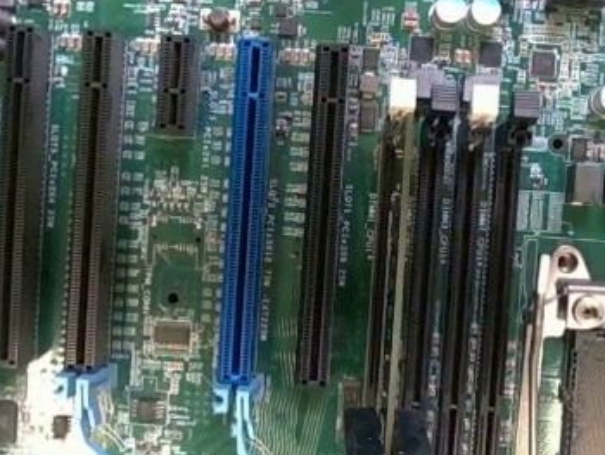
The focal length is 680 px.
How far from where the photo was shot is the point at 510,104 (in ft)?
0.548

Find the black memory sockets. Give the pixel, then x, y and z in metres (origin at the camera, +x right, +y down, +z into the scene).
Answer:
(467, 249), at (0.044, 0.006, 0.180)

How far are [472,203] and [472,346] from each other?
0.039m

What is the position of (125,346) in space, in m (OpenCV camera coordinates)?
(-0.048, 0.033, 0.187)

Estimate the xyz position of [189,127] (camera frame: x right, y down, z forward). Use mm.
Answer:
(-29, -26, 180)

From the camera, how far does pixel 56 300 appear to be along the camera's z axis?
186 millimetres

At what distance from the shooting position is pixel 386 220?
183 millimetres

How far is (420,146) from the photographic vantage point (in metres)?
0.179

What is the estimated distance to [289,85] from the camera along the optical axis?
7.26 inches

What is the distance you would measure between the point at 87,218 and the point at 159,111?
0.110 ft

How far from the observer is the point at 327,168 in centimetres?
17.8

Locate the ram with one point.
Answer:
(401,267)

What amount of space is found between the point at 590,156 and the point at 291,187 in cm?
8.2

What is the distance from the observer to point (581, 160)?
0.182 m

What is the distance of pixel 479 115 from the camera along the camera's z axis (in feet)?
0.544
